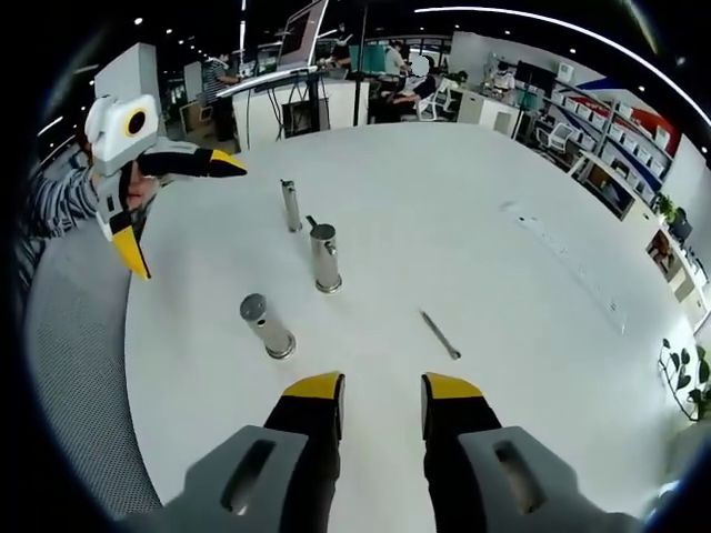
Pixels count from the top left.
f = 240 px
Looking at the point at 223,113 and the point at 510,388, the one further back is the point at 223,113.
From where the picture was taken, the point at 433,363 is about 178mm away.
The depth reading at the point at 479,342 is 190mm.
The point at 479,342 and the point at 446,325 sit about 36mm from each other.
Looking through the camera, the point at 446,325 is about 200mm away.
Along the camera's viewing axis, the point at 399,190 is 337mm out.
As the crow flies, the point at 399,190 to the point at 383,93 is 2290mm.
